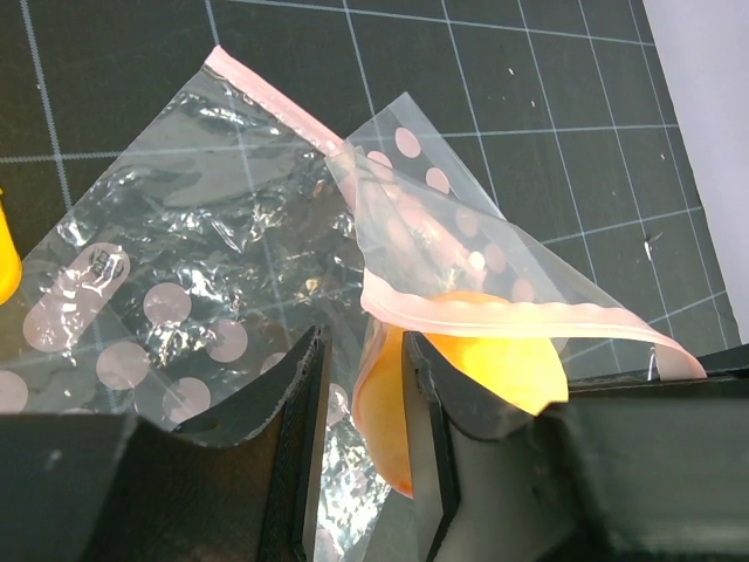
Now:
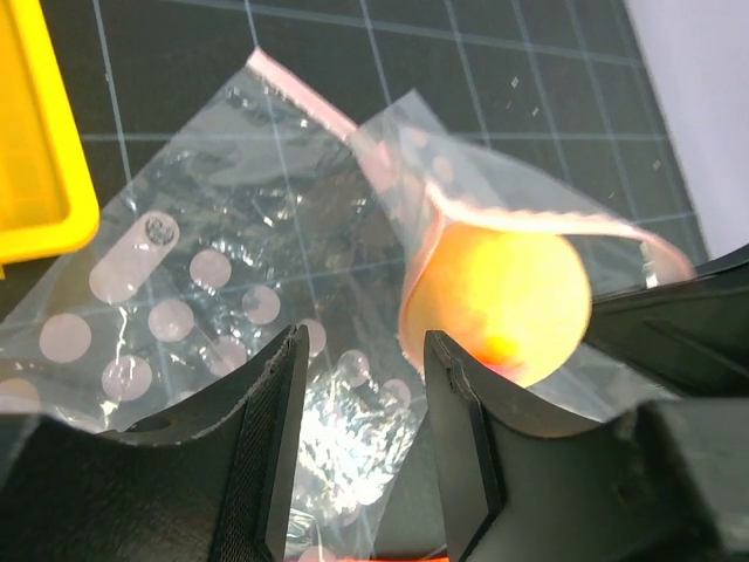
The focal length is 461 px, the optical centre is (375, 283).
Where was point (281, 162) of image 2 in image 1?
[247, 176]
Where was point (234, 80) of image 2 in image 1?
[191, 83]
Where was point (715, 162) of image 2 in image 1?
[725, 151]
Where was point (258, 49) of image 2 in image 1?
[218, 46]
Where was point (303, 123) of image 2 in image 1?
[272, 130]
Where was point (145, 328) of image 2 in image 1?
[93, 376]
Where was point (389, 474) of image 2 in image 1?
[370, 515]
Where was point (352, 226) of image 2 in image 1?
[329, 244]
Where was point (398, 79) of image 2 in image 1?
[380, 72]
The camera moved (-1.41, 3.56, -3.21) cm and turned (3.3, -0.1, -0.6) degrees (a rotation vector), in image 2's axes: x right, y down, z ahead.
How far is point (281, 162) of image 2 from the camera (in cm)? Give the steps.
Match in image 1: (247, 176)
Lens distortion: small
Without the rotation = (247, 176) rotated by (-3.3, 0.1, 0.6) degrees = (250, 202)
Shift in y = 202 - 162 = 40 px
Pixels from centre = 202 - 283 = -81 px
Depth = (focal length * move down - pixels from centre * move ahead) / shift = (461 * 3.56 - (-81) * (-3.21)) / 40 = (1641.16 - 260.01) / 40 = 1381.15 / 40 = 34.5 cm
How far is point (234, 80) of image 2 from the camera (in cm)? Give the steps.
Match in image 1: (191, 83)
Lens distortion: small
Without the rotation = (191, 83) rotated by (-3.3, 0.1, 0.6) degrees = (198, 112)
Shift in x = 198 - 234 = -36 px
Pixels from centre = 198 - 375 = -177 px
Depth = (focal length * move right - pixels from centre * move ahead) / shift = (461 * (-1.41) - (-177) * (-3.21)) / (-36) = (-650.01 - 568.17) / (-36) = -1218.18 / (-36) = 33.8 cm
